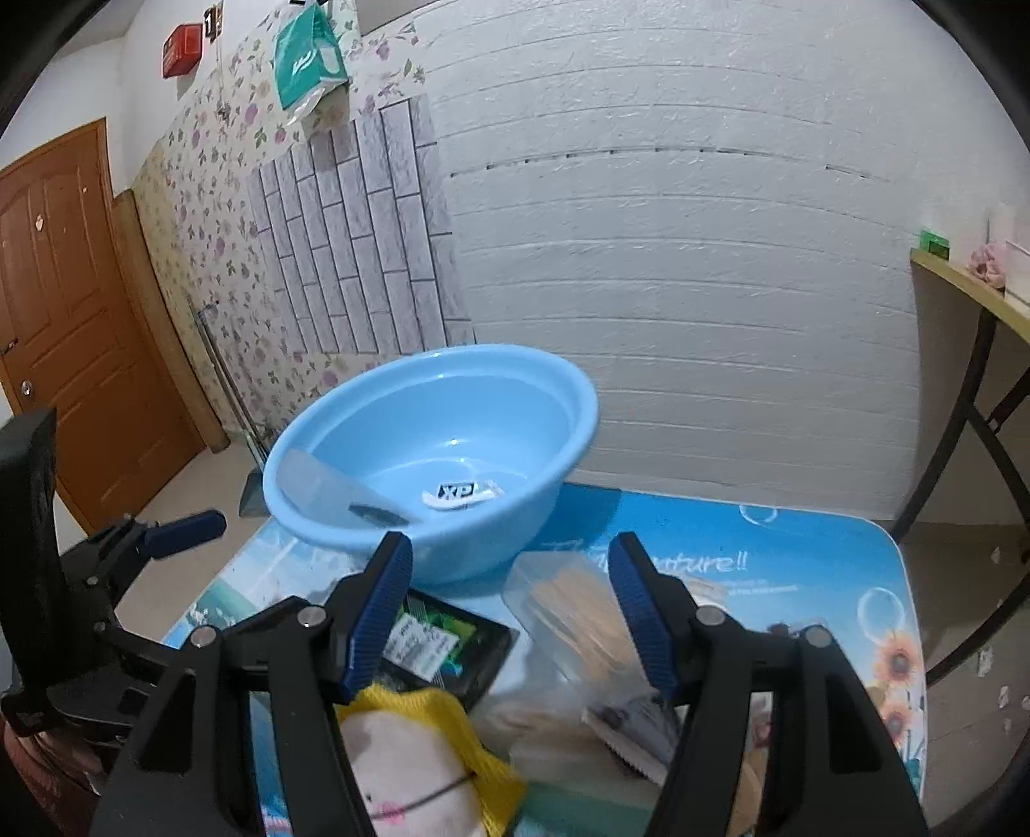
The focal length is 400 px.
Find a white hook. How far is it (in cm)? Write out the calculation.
Pixel: (461, 496)
Edges: (423, 500), (498, 489)
Apparent size = √((498 − 423)² + (500 − 489)²) = 76 px
True size ≈ 6.6 cm
Distance from the camera = focal length × true size ÷ apparent size = 400 × 6.6 ÷ 76 = 34.7 cm
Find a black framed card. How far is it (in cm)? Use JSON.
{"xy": [445, 648], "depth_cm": 19.7}
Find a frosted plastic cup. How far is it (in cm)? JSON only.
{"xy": [321, 483], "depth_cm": 20.6}
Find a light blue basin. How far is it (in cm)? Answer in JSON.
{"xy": [560, 380], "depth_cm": 31.7}
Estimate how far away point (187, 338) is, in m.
1.346
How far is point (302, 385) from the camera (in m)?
1.160
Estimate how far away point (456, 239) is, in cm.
69.1
